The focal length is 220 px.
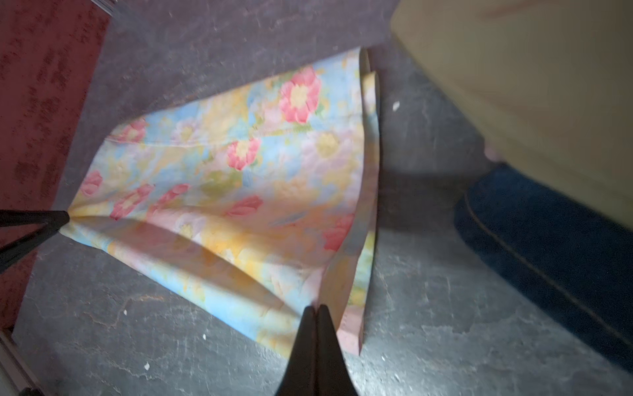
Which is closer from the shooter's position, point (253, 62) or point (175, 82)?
point (253, 62)

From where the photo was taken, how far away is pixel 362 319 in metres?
0.180

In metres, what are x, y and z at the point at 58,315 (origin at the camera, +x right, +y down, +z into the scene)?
(-0.432, 0.196, 0.377)

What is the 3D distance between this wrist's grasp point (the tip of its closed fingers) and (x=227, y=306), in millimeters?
74

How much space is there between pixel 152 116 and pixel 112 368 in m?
0.325

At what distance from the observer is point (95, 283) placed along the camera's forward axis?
35.0 cm

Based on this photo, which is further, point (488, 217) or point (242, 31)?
point (242, 31)

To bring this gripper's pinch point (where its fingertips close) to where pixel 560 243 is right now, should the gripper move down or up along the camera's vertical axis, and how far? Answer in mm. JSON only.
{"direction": "up", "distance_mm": 31}

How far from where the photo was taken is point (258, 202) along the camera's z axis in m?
0.209

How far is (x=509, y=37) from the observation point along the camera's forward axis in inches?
3.75

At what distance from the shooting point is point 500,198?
0.100m

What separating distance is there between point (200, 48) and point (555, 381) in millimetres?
500

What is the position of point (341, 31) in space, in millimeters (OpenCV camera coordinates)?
(32, -165, 245)

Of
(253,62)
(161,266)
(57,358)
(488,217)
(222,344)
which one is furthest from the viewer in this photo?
(57,358)

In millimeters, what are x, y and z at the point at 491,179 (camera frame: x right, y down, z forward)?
(83, -5, 103)

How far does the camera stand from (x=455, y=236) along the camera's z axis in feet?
0.555

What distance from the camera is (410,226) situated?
0.599 feet

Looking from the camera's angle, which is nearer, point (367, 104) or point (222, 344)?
point (367, 104)

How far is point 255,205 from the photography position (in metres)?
0.205

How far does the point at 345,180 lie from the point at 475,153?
0.336 feet

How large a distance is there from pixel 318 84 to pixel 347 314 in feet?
0.627

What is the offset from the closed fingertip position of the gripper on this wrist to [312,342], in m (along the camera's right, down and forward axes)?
(0.001, -0.005, -0.022)

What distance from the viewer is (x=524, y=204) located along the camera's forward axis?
0.095 metres

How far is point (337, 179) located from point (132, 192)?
25.9 cm

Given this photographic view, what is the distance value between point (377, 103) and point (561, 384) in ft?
0.712

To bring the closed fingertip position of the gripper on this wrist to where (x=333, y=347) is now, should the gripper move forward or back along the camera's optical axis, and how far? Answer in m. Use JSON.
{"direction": "back", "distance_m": 0.024}

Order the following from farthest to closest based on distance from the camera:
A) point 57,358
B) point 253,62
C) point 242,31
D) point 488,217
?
1. point 57,358
2. point 242,31
3. point 253,62
4. point 488,217
